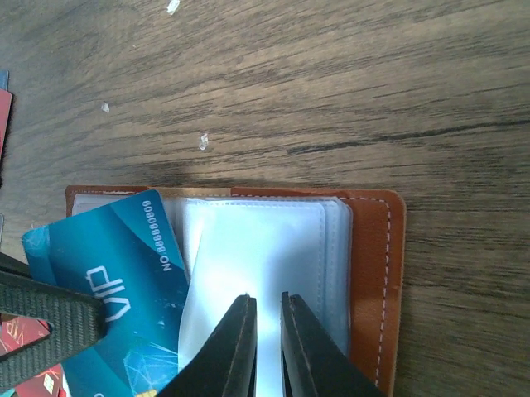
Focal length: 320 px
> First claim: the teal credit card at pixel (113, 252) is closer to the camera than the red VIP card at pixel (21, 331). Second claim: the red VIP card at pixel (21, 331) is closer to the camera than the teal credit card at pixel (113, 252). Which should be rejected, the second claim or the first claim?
The second claim.
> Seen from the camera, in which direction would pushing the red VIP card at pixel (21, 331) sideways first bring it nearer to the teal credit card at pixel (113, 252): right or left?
Right.
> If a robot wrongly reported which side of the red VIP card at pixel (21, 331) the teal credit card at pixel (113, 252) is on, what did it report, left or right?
Left.
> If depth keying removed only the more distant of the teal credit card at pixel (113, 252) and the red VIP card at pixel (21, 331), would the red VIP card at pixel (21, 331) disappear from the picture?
Yes.
